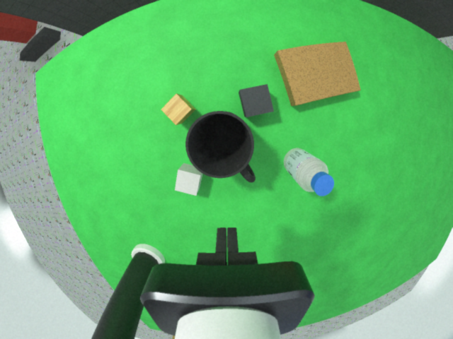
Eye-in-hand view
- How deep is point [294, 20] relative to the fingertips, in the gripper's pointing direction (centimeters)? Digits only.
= 17.4
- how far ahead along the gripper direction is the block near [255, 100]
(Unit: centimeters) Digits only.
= 13.9
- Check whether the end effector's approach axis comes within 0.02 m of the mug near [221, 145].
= no
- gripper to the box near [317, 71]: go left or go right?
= right
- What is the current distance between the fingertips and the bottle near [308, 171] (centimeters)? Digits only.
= 14.7
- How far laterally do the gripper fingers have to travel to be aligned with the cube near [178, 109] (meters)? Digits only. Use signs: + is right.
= -0.074
